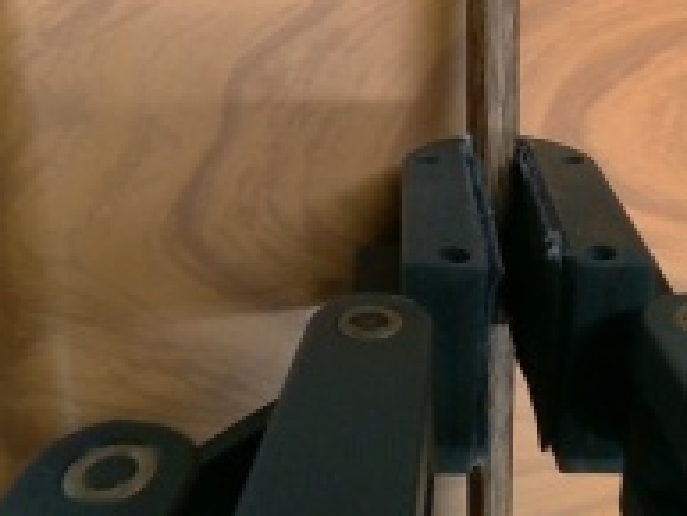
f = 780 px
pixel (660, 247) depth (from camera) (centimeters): 12.6
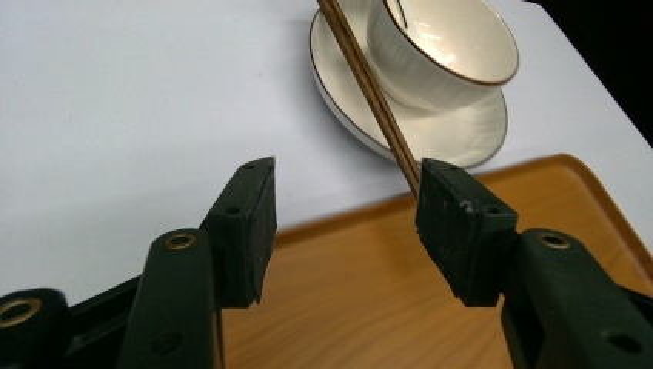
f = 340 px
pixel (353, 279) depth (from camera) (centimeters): 19.8
